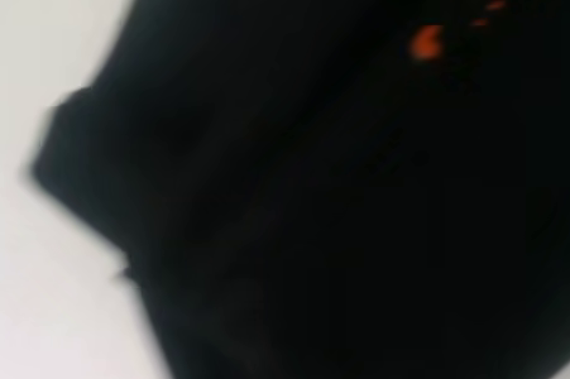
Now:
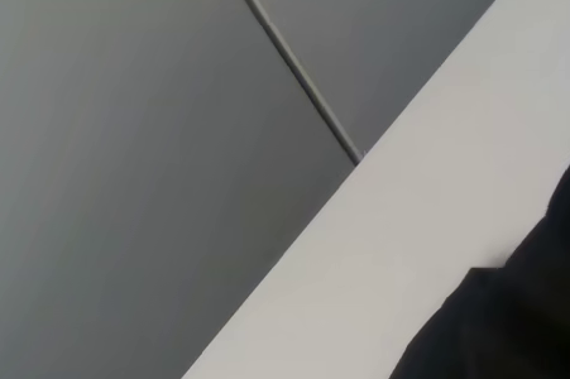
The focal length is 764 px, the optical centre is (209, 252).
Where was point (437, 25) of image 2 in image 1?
out of view
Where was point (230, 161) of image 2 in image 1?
out of view
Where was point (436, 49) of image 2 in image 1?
out of view
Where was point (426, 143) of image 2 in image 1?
out of view
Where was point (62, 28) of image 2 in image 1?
out of view
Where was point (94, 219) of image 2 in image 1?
out of view
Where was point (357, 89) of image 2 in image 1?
out of view
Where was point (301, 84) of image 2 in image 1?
out of view
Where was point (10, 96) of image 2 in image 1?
out of view
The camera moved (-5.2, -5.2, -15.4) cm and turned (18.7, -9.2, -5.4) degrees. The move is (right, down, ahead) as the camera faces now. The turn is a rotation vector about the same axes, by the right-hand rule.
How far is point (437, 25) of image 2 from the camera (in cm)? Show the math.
Match in image 1: out of view, so can't triangulate
Estimated depth ≈ 59.8 cm
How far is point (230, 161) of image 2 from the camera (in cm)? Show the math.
Match in image 1: out of view, so can't triangulate
Estimated depth ≈ 55.3 cm
